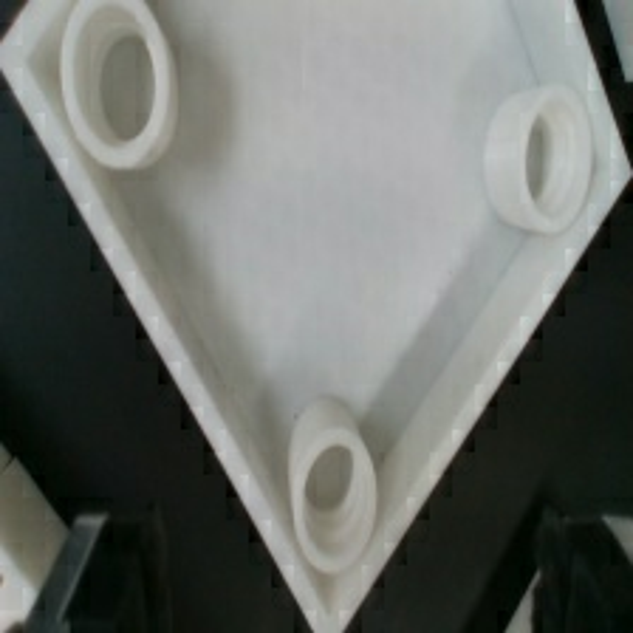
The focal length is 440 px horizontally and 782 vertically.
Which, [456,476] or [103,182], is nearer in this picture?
[103,182]

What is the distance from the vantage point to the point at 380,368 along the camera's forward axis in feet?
0.642

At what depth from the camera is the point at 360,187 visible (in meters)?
0.187

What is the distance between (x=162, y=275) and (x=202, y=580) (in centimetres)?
7.4

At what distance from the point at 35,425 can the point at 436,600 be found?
0.177 metres

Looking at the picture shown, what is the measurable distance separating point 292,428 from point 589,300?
14.6 cm

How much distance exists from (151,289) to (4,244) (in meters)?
0.060

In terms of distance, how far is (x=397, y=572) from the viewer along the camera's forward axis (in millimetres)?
207

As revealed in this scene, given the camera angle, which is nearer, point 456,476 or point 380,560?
point 380,560

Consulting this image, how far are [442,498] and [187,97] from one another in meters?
0.148

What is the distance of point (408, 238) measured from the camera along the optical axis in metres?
0.193

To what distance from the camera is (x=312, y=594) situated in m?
0.176

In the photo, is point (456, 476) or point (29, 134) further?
point (456, 476)

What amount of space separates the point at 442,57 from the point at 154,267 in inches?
4.97

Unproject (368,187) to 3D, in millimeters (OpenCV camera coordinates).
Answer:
(20, -29, 188)

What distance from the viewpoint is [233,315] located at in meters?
0.182

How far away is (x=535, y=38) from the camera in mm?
187

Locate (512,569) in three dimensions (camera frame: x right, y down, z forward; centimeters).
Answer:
(9.3, 7.1, 21.8)

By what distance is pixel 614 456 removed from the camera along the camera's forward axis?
0.225 meters

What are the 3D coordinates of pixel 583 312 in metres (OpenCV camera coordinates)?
(0.126, 0.000, 0.215)

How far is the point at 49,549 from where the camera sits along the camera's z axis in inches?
6.49
